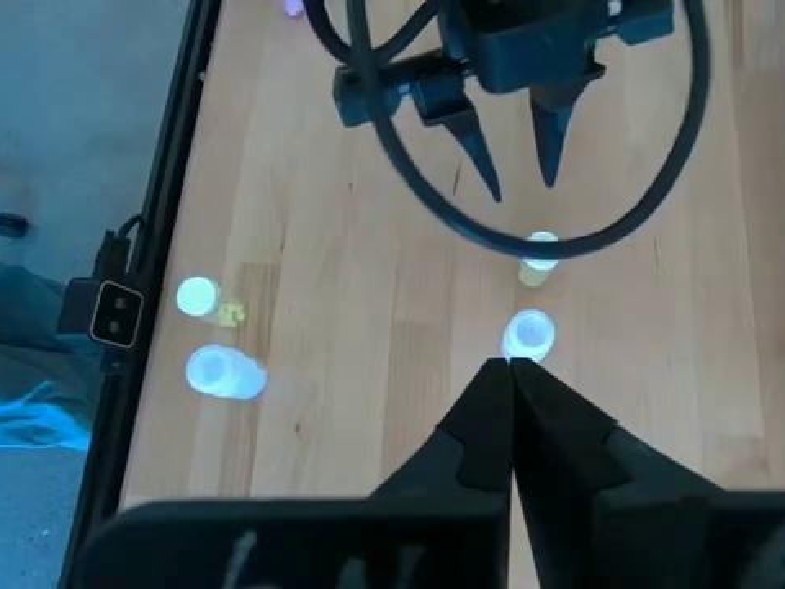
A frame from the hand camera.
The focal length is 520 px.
Question: If the box drawn around the white bottle at [529, 336] is expanded until it covers the small bottle at [224, 373] too, which vertical edge of the box stays where it was, the right or left one?
[A] right
[B] left
Answer: A

Question: If a gripper meant to grasp the leftmost of the white bottle at [529, 336] or the small bottle at [224, 373] in the image slipped onto the other one, which did it end up grasping?
[A] the white bottle
[B] the small bottle
Answer: A

